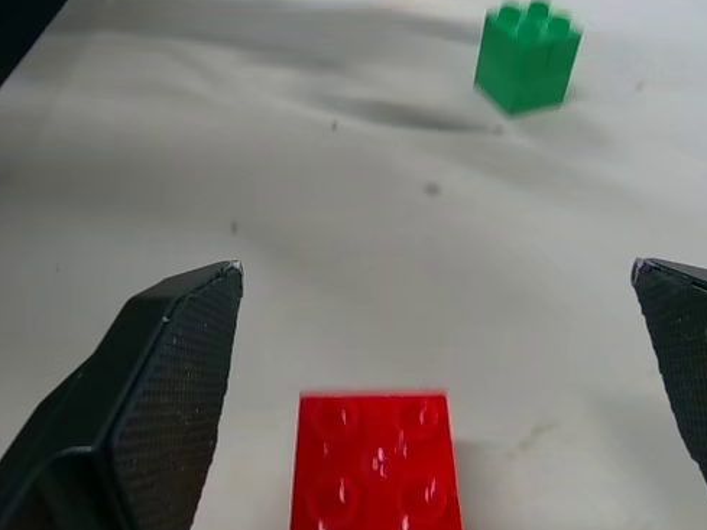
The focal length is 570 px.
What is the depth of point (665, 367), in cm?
9.3
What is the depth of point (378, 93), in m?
0.261
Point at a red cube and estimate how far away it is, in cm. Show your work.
Pixel: (379, 493)
Edge pixels: (294, 477), (457, 477)
Span in the image = 457 - 294 = 163 px
Physical span: about 3.1 cm
Distance from the camera = focal length * physical span / span in the image = 570 * 3.1 / 163 = 10.8 cm
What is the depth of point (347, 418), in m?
0.116
